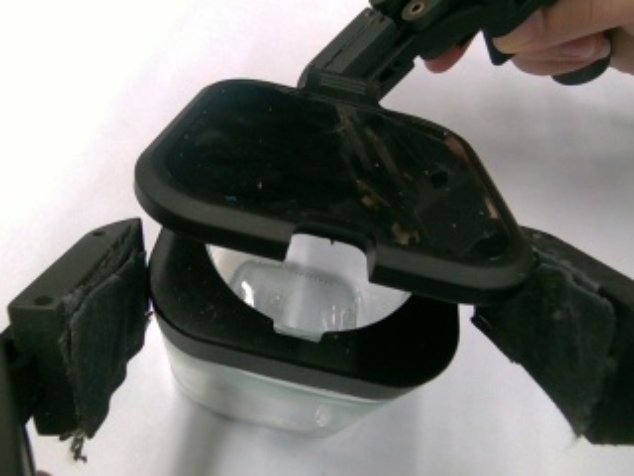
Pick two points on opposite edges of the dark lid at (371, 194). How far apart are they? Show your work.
Real size ≈ 6.9 cm
Endpoints: (155, 142), (517, 229)
Size in the image = √((517 - 155)² + (229 - 142)²) = 372 px
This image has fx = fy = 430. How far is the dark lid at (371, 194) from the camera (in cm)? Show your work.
Distance from the camera = focal length × real size / size in the image = 430 × 6.9 / 372 = 8.0 cm
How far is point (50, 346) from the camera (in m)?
0.066
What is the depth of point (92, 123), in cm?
23.2
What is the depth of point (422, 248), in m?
0.071
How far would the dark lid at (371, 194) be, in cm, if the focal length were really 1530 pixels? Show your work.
Distance from the camera = focal length × real size / size in the image = 1530 × 6.9 / 372 = 28.4 cm
